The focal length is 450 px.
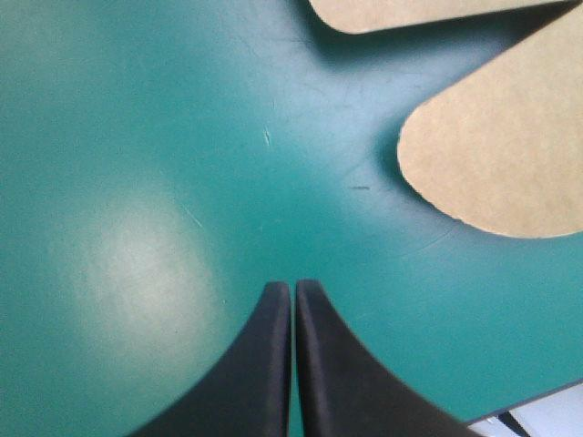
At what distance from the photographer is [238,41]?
214 mm

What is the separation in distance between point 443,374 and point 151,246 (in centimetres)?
15.5

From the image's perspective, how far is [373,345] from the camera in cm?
22.0

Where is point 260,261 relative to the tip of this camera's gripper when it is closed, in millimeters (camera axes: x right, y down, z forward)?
(-15, 1, 100)

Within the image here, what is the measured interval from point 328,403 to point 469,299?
0.17m

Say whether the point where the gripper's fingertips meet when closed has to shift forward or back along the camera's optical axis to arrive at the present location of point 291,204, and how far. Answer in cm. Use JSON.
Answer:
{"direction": "forward", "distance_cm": 9.8}

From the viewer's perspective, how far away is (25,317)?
0.748 feet

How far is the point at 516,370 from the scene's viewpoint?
217 millimetres

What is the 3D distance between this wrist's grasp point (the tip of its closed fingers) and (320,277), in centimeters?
10.1

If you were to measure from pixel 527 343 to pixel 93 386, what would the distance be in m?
0.21

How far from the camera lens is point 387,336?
0.22m

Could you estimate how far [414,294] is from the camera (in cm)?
21.8

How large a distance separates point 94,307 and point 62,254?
31mm

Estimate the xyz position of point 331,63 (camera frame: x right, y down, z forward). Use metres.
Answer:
(0.020, -0.063, 0.213)

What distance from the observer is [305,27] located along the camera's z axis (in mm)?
212

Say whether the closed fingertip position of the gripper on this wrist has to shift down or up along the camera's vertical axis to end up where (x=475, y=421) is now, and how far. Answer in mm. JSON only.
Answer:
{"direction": "down", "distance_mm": 78}

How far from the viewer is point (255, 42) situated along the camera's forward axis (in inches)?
8.41

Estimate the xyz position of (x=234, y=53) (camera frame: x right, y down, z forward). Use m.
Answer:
(-0.025, -0.068, 0.215)

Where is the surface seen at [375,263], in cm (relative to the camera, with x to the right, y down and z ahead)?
(4.3, 3.3, 21.8)

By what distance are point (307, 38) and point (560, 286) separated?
6.55 inches

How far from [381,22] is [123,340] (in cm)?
18.9

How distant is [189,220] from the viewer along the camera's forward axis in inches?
8.70
